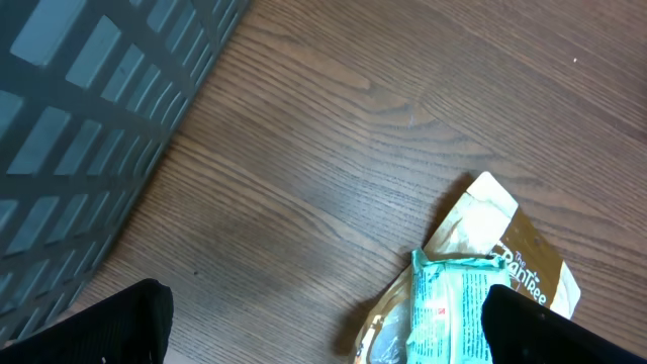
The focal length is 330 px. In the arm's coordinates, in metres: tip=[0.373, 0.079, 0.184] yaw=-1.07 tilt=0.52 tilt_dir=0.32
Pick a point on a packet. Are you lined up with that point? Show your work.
Packet: pixel (486, 228)
Spot straight below the gripper: (300, 232)
Error right in the picture ≈ 0.150 m
Error up in the picture ≈ 0.008 m
Picture right, in the arm's axes = (cos(yaw), sin(yaw)) = (cos(-1.07), sin(-1.07)) = (0.480, -0.877)
Picture up, in the arm's axes = (-sin(yaw), cos(yaw)) = (0.877, 0.480)
Move = error right · picture right + error up · picture up = 0.150 · (0.480, -0.877) + 0.008 · (0.877, 0.480) = (0.079, -0.128) m
New position = tip + move = (0.373, 0.079) + (0.079, -0.128) = (0.452, -0.049) m
Distance to move = √(0.079² + (-0.128)²) = 0.150 m
Lined up (within 0.02 m)? 0.150 ≥ 0.02, so no
